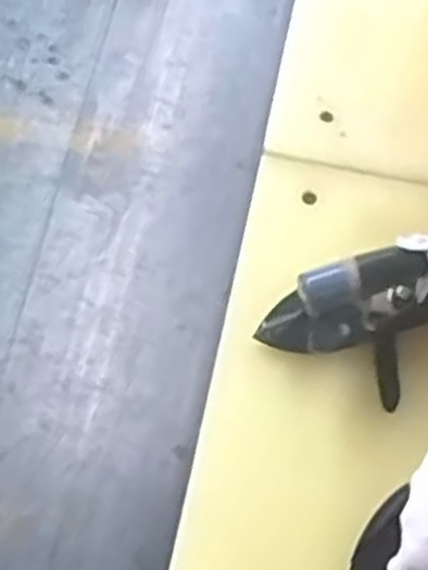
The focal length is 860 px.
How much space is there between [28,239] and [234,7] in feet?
1.035

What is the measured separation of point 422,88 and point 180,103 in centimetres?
22.5

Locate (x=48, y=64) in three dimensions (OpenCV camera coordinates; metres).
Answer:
(-0.156, -0.207, 0.853)

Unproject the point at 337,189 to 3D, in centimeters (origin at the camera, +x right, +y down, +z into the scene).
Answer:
(10.4, -7.9, 72.4)

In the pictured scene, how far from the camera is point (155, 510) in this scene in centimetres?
67.7

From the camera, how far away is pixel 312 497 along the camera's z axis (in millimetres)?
629

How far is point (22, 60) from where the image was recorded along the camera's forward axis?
0.858 metres

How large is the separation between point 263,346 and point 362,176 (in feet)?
0.583

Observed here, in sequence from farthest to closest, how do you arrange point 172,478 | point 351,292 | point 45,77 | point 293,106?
point 45,77 → point 293,106 → point 172,478 → point 351,292

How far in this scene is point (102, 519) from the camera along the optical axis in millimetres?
678

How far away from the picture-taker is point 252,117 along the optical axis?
82.5 cm

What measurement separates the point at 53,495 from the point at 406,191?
0.384 metres

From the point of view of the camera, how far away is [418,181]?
72.6 cm

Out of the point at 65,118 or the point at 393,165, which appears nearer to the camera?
the point at 393,165

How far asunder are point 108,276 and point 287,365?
19.1 centimetres

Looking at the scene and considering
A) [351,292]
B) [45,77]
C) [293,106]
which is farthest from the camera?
[45,77]

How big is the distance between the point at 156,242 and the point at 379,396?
245 mm

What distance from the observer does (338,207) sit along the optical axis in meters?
0.720

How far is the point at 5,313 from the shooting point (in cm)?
75.0

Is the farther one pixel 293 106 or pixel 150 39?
pixel 150 39

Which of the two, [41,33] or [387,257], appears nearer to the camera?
[387,257]

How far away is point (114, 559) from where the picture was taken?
0.666 metres

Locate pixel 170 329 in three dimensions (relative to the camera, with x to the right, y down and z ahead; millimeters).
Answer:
(-37, 39, 738)
